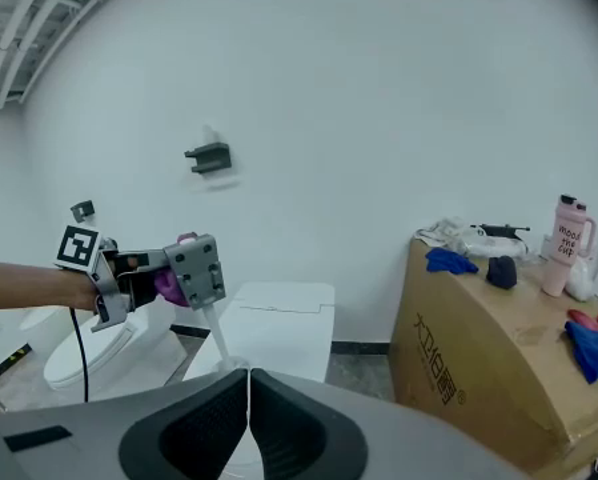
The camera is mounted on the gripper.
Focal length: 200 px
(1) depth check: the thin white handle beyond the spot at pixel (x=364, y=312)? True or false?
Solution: false
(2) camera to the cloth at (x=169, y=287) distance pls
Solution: 26.9 centimeters
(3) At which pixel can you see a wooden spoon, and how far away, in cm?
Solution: can't see any wooden spoon
